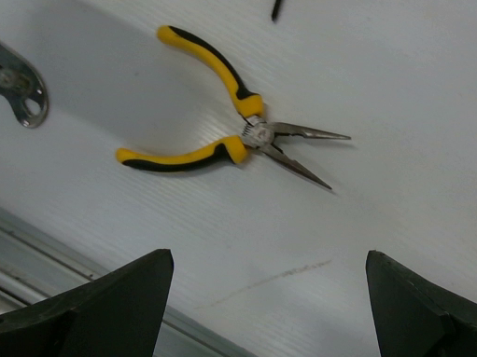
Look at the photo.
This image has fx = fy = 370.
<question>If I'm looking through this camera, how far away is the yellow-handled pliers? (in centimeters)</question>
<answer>24.4 centimeters.</answer>
